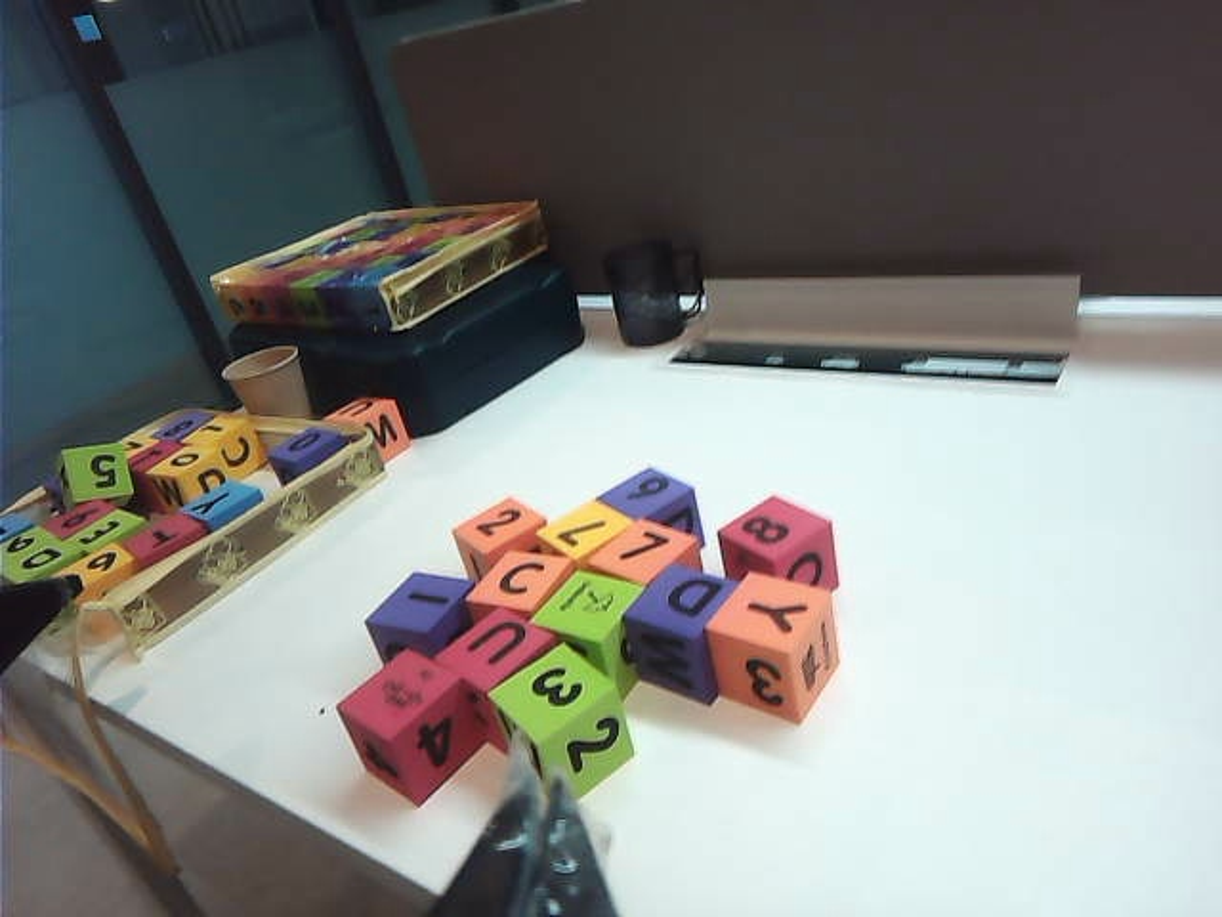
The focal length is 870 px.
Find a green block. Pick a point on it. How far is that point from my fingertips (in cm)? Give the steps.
Where the fingertips would meet: at (540, 794), depth ≈ 9.6 cm
Green block: at (562, 702), depth ≈ 43.9 cm
Ahead = object depth − fingertip depth = 43.9 − 9.6 = 34.3 cm
Right of the fingertips ≈ -2.1 cm
Down from the fingertips ≈ 8.7 cm
Total distance = √(ahead² + right² + down²) = √(34.3² + (-2.1)² + 8.7²) = 35.4 cm
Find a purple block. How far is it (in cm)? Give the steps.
Pixel: (663, 621)
Edges: (665, 686), (687, 567)
Apparent size = √((687 − 665)² + (686 − 567)²) = 121 px
Real size ≈ 6.8 cm
Depth = focal length × real size ÷ apparent size = 870 × 6.8 ÷ 121 = 48.9 cm
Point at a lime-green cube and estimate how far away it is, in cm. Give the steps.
Pixel: (96, 472)
Edges: (96, 446), (96, 497)
Apparent size = 497 − 446 = 51 px
Real size ≈ 5.0 cm
Depth = focal length × real size ÷ apparent size = 870 × 5.0 ÷ 51 = 85.3 cm
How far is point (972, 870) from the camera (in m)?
0.37
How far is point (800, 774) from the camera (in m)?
0.43
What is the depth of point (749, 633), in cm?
45.2
